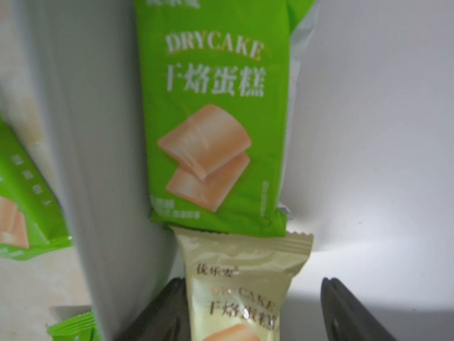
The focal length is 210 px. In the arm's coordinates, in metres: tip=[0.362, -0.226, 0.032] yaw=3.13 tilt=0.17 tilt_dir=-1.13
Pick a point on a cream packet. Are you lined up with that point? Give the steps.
Cream packet: pixel (240, 293)
Where the gripper would land: (246, 280)
Gap right in the picture: about -0.001 m
Gap up in the picture: about 0.013 m, after correcting for the viewing angle (in raw pixels, the point is below the landing spot)
Picture right, in the arm's axes = (cos(yaw), sin(yaw)) = (cos(3.13), sin(3.13)) = (-1.000, 0.012)
Picture up, in the arm's axes = (-sin(yaw), cos(yaw)) = (-0.012, -1.000)
Move = gap right * picture right + gap up * picture up = -0.001 * (-1.000, 0.012) + 0.013 * (-0.012, -1.000) = (0.001, -0.013) m
Goal = tip + move = (0.362, -0.226) + (0.001, -0.013) = (0.363, -0.239) m
Distance to move = sqrt(0.001^2 + (-0.013)^2) = 0.013 m
Lined up (within 0.02 m)? 0.013 < 0.02, so yes
